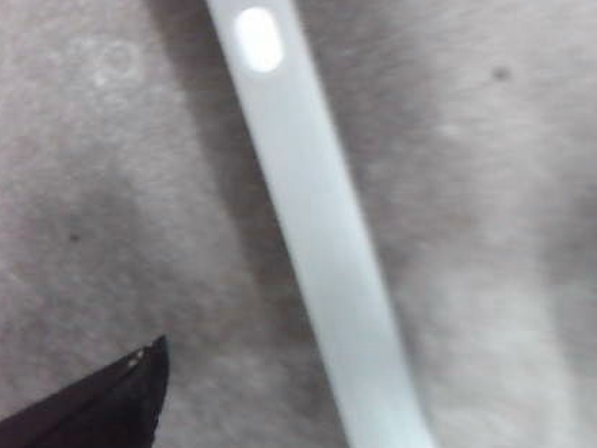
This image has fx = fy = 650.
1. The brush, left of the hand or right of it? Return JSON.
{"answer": "left"}
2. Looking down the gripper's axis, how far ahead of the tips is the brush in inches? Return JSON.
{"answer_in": 1.2}
